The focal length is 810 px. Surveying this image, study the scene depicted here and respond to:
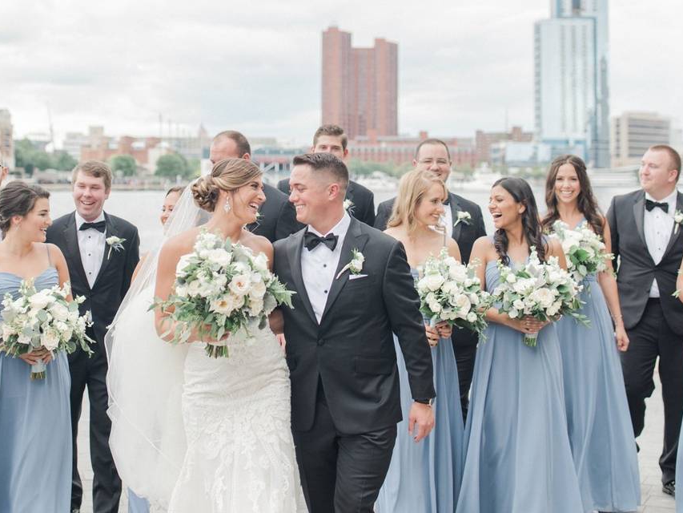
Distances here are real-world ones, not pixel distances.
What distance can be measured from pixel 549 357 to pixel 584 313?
39.4 inches

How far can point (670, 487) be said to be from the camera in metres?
6.72

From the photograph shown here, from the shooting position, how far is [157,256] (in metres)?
4.66

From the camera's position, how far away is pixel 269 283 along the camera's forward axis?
397 centimetres

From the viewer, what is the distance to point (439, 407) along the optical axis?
5640 millimetres

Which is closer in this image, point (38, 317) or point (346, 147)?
point (38, 317)

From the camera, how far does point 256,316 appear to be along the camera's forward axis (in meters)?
3.95

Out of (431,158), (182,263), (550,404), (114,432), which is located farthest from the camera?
(431,158)

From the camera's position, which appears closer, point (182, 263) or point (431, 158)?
point (182, 263)

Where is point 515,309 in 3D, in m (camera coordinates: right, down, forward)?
(1.17, 0.36, 5.44)

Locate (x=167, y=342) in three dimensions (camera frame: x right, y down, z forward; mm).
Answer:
(-942, 467, 4375)

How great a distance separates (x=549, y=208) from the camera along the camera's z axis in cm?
701

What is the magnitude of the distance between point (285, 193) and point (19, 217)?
2.16 m

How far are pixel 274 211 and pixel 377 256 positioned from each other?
7.24ft

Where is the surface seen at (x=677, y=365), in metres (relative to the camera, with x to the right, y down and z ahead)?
(2.90, 0.94, 6.96)

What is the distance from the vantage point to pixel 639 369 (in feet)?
23.0

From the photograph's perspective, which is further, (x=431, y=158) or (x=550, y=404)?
(x=431, y=158)

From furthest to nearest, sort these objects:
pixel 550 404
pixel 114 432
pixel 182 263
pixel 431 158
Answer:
pixel 431 158 > pixel 550 404 > pixel 114 432 > pixel 182 263

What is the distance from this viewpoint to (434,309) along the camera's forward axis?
531cm

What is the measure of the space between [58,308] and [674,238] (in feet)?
16.6

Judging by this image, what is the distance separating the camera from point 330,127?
709cm

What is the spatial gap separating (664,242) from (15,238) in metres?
5.30

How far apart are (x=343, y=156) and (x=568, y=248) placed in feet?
7.21
